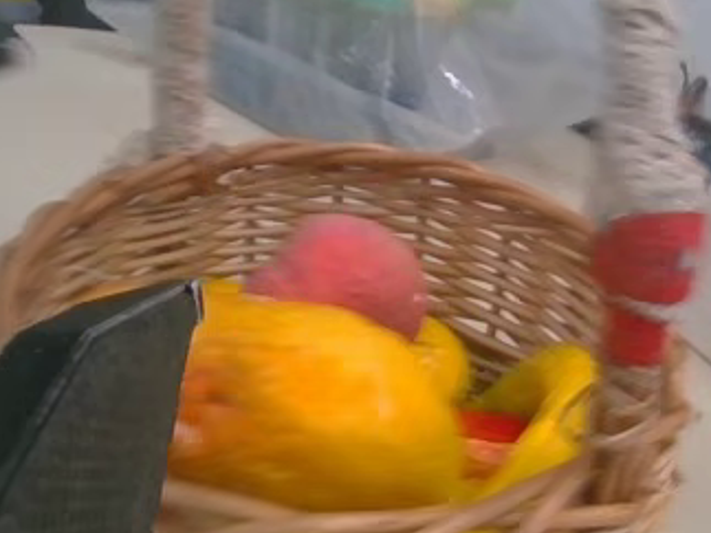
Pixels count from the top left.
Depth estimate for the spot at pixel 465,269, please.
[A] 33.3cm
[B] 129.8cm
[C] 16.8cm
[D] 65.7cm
[A] 33.3cm
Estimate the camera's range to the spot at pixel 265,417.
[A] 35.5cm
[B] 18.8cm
[B] 18.8cm
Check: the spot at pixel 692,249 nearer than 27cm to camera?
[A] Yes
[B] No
[A] Yes
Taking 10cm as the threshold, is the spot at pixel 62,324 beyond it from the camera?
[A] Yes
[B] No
[B] No
